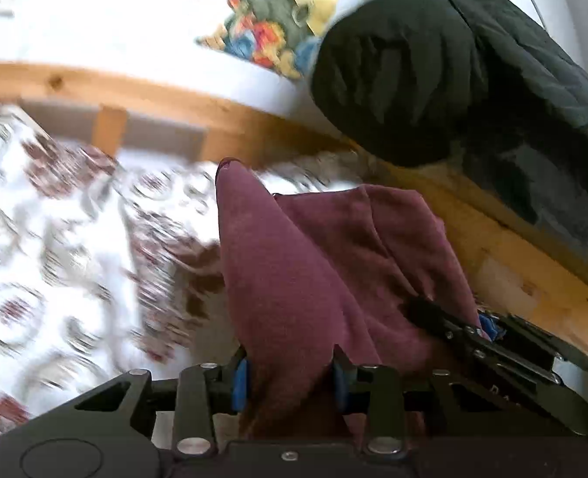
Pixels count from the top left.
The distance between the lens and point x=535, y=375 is 13 centimeters.
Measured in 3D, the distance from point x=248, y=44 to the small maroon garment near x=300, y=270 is 55 centimeters.
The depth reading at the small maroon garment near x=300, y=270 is 17 centimeters.
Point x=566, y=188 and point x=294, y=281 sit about 42 centimeters from each other.
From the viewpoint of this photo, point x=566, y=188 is 33 centimeters away.
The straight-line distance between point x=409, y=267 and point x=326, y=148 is 50 centimeters.
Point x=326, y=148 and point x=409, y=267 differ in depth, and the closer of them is point x=409, y=267.
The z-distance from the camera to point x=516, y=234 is 45 centimeters.
